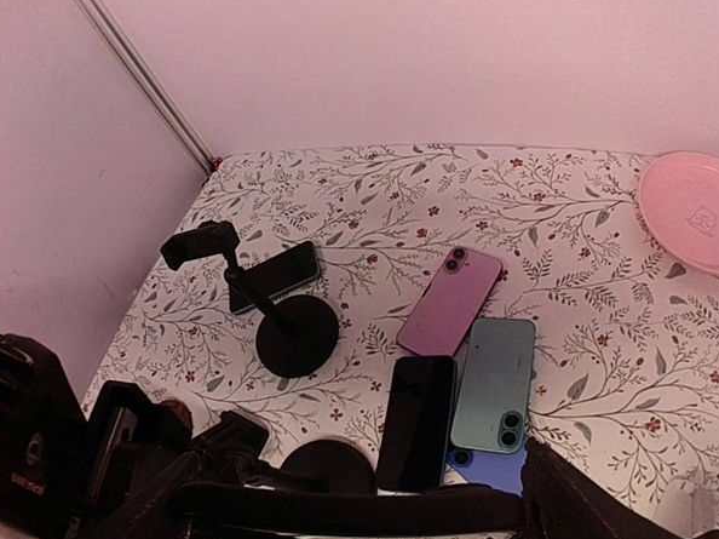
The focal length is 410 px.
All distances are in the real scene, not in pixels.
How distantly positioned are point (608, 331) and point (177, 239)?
442mm

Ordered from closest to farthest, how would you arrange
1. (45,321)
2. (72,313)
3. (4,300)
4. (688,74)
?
(688,74) → (4,300) → (45,321) → (72,313)

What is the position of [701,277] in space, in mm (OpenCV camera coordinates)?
(395, 11, 363)

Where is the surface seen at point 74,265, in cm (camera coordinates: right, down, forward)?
(-52.4, -0.5, 63.5)

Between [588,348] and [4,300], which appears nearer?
[588,348]

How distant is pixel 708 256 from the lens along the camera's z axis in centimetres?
36.6

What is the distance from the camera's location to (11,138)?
1.602 ft

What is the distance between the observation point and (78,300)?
25.47 inches

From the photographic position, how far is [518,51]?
0.445 metres

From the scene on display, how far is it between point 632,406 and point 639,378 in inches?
1.21

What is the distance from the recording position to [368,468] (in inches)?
15.19

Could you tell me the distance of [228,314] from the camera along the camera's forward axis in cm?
58.1

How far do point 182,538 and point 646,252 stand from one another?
513mm

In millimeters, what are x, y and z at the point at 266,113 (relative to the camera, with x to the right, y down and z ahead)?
(-169, -285, 705)

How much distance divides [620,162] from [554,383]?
13.24 inches

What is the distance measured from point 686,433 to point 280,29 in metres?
0.721

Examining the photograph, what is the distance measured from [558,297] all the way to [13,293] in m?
0.818

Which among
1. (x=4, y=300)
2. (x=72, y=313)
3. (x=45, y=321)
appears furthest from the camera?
(x=72, y=313)

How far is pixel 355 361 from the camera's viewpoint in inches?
18.51

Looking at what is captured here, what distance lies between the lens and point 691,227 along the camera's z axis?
0.395 meters

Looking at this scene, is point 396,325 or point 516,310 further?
point 396,325

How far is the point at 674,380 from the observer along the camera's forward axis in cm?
32.3

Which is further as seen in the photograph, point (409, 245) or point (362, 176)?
point (362, 176)
